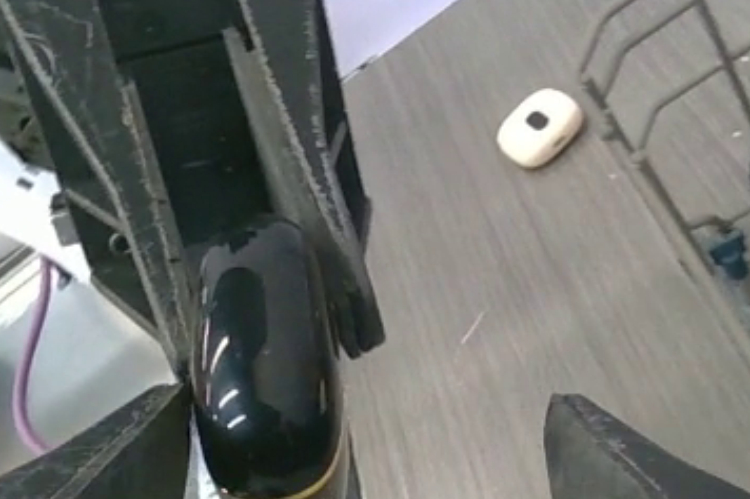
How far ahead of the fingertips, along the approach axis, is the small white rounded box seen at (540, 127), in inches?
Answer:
13.4 in
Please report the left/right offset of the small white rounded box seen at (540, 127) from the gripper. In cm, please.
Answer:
right 10.2 cm
